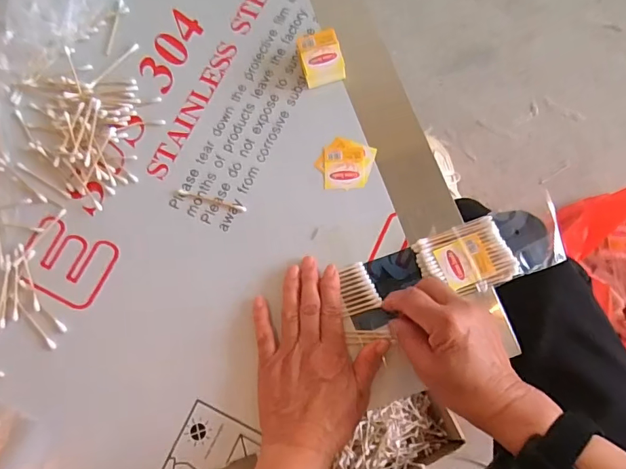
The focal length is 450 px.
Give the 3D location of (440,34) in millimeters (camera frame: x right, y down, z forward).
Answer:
(279, -436, 969)

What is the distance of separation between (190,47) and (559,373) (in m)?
0.486

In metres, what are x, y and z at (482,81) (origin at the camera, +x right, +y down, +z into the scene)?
(0.359, -0.323, 0.932)

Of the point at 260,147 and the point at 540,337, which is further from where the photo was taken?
the point at 260,147

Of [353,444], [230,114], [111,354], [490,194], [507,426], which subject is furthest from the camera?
[490,194]

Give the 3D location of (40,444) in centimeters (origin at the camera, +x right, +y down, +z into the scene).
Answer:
(-24.3, 18.9, 41.6)

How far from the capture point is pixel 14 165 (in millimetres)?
477

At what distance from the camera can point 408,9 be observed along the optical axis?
3.247 feet

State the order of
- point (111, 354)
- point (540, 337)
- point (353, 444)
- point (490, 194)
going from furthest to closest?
point (490, 194) > point (353, 444) > point (111, 354) > point (540, 337)

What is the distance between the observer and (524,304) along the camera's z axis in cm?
39.7

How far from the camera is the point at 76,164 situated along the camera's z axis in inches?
18.28

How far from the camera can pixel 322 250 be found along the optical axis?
0.431 metres

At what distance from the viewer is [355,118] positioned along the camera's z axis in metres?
0.458

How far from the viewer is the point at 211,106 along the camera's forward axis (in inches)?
18.85

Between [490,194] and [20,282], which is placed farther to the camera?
[490,194]

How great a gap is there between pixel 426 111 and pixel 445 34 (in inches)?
7.32

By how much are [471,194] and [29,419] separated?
2.613 feet

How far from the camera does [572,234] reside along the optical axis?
25.47 inches

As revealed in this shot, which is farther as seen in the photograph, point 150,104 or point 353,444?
point 353,444

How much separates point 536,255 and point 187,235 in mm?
329

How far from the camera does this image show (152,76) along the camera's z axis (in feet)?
1.620

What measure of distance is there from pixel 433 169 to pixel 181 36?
0.311 metres

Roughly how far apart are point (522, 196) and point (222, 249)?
26.04 inches
